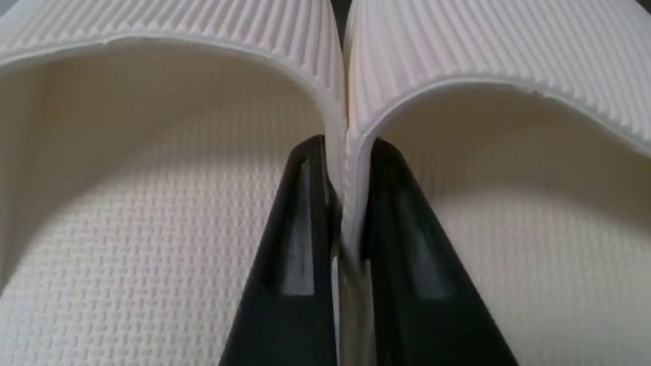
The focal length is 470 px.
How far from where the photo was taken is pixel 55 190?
0.648ft

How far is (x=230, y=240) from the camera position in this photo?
197mm

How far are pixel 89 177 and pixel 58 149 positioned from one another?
0.061 feet

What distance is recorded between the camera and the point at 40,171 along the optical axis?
0.651 ft

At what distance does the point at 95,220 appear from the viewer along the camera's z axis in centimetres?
19.5

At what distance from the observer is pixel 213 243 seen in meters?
0.196

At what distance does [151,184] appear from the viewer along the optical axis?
0.206 m

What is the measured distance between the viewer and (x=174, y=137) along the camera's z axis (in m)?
0.214

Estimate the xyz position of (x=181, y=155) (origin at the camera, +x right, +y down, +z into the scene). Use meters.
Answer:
(-0.067, -0.013, 0.213)

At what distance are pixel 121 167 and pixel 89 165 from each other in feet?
0.044

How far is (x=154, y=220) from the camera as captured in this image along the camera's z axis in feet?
0.653

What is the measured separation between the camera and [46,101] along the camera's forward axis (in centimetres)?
19.7

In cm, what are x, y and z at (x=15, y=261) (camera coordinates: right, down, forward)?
(-12.6, 3.2, 18.4)

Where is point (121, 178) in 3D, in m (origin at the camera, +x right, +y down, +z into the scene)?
(-0.091, -0.002, 0.205)
